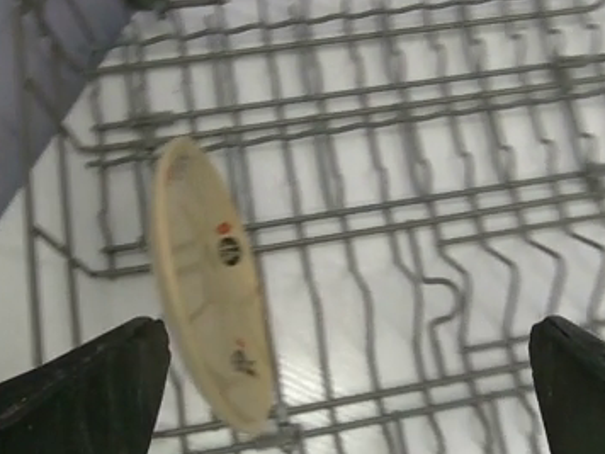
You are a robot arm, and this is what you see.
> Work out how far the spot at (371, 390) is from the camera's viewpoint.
39.1 cm
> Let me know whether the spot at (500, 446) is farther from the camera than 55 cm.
No
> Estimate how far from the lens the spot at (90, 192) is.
43.5 cm
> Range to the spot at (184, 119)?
45.3 cm
